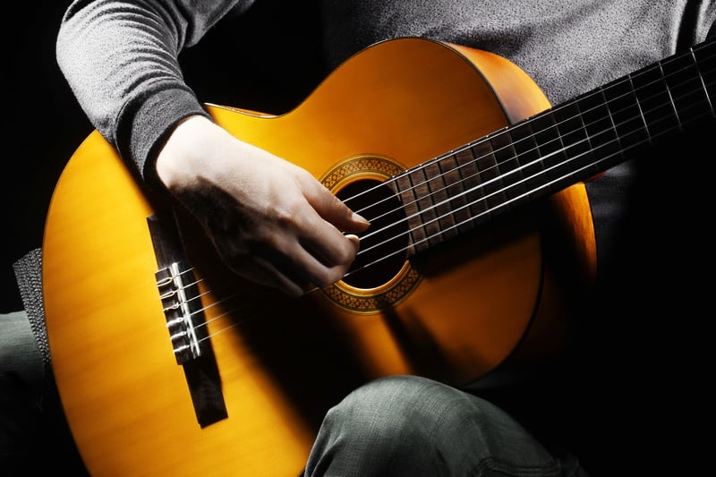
How much farther pixel (0,344) is than pixel (473,293) from the camera: 99 millimetres.
The depth of the guitar bridge at (186,319) is 515 millimetres.
The image puts the guitar soundhole at (378,234) at a depth of 515 millimetres.
The estimated depth of pixel (657,189) from the camera is 544 millimetres.
Measured point to point, the guitar soundhole at (378,234) and the guitar bridge at (186,319) are 170 millimetres apart.
